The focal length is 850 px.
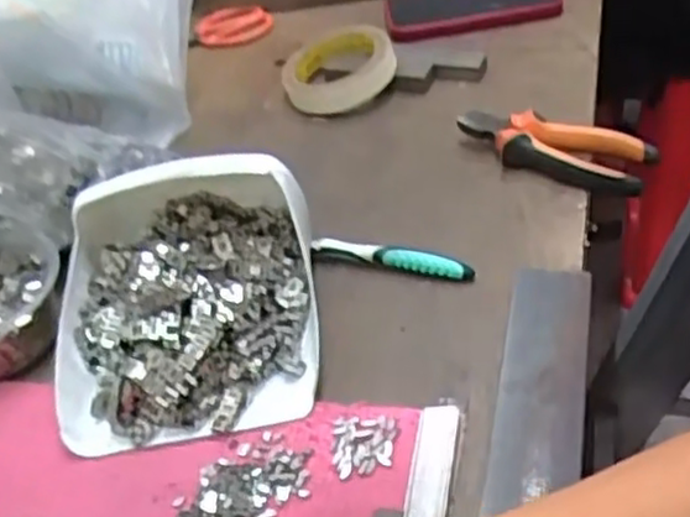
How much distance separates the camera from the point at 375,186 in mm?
644

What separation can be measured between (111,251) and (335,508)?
234 millimetres

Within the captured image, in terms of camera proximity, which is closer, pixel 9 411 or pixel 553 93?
pixel 9 411

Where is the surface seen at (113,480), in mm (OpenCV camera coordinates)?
(-126, 122, 479)

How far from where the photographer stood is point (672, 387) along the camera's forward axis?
3.425 ft

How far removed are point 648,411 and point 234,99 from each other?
680mm

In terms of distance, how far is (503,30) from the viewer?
2.622 feet

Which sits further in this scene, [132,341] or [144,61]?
[144,61]

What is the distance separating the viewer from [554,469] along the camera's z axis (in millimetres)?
441

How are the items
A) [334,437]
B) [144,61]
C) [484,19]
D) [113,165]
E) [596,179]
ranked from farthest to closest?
[484,19] → [144,61] → [113,165] → [596,179] → [334,437]

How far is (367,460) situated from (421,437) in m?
0.031

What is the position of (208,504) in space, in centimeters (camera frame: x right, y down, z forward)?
(-7.0, 12.7, 44.5)

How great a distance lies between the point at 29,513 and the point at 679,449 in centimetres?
33.7

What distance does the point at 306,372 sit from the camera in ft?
1.655

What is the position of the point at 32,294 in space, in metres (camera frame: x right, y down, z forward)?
(-0.196, 0.024, 0.563)

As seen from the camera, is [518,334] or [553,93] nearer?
[518,334]

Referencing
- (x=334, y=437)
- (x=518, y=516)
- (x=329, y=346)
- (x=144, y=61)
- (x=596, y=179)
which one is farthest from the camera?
(x=144, y=61)

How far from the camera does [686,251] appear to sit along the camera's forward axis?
0.833 meters

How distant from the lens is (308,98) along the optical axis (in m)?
0.743

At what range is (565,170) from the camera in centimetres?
60.8

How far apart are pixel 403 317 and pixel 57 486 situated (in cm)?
22.3

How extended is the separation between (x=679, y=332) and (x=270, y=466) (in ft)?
2.140

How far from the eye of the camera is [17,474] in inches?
19.28
